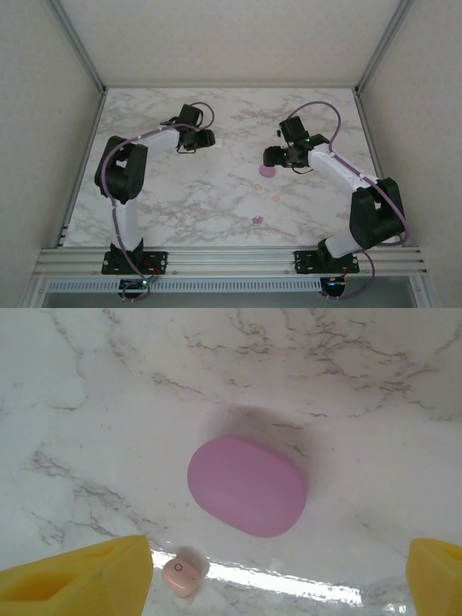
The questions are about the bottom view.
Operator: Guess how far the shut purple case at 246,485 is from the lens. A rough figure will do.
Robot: 16 cm
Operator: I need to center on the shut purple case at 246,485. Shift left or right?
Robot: Left
